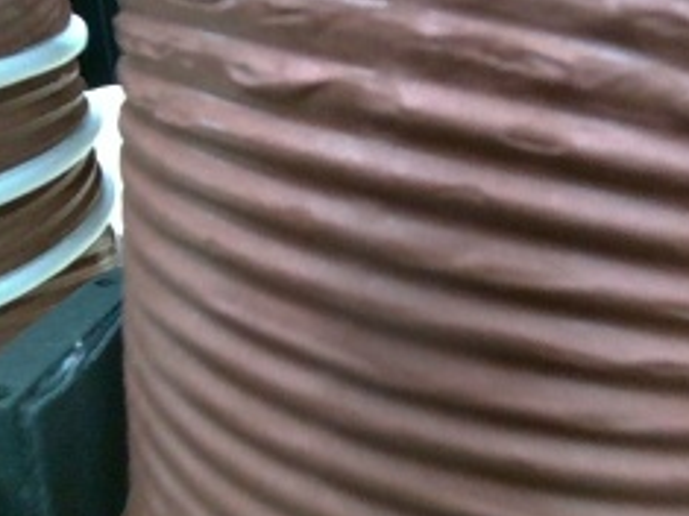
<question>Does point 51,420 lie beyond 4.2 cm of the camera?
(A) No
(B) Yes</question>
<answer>(B) Yes</answer>
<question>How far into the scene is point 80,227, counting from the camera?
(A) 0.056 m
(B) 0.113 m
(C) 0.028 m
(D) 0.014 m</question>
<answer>(B) 0.113 m</answer>
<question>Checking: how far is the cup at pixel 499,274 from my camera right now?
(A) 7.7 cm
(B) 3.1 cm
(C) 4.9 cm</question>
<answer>(C) 4.9 cm</answer>
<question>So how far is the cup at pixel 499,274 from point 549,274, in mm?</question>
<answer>4 mm</answer>
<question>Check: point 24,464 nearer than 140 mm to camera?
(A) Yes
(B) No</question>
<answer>(A) Yes</answer>
